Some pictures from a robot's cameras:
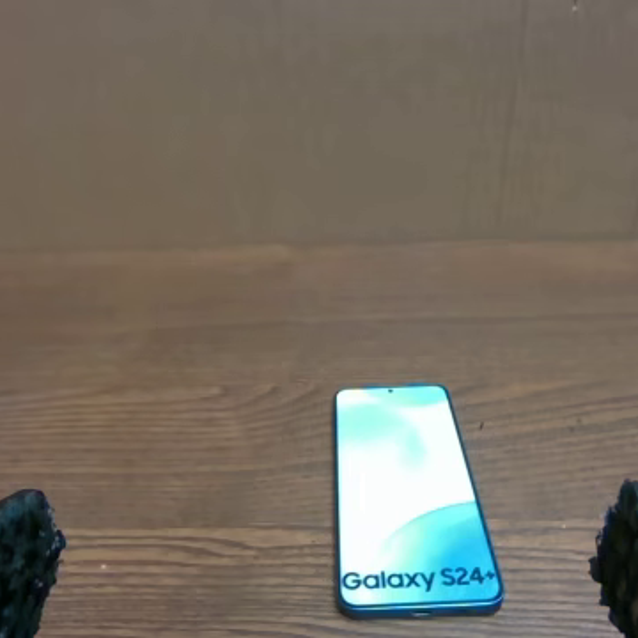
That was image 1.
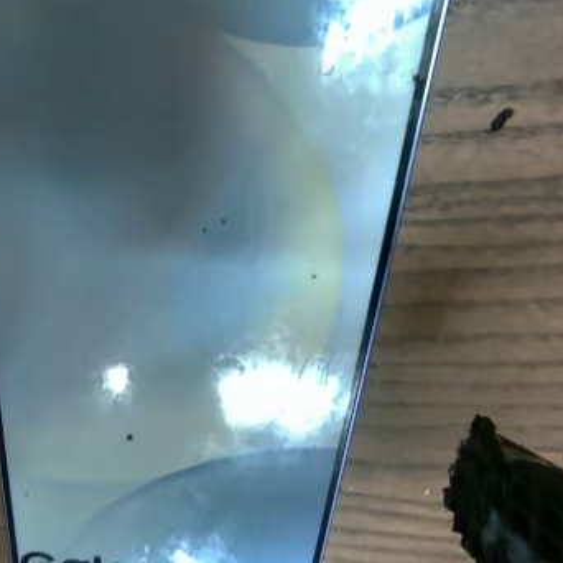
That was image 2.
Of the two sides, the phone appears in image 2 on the left.
